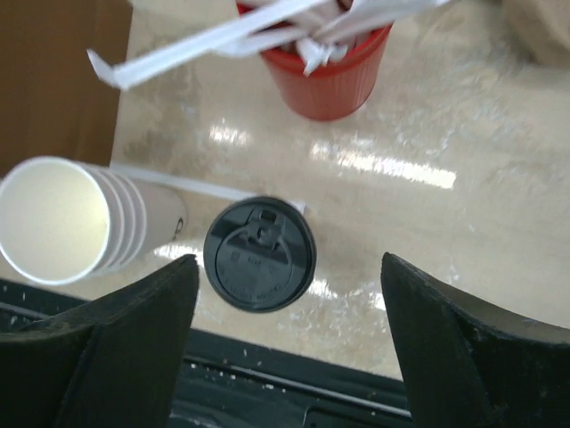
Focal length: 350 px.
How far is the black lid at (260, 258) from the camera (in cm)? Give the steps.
Actual span: about 8.7 cm
Edges: (260, 197), (260, 311)
Apparent span = 311 - 197 = 114 px
Distance = focal length * actual span / apparent span = 350 * 8.7 / 114 = 26.7 cm
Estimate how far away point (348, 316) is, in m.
0.376
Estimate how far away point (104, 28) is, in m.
0.356
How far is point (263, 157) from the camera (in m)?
0.381
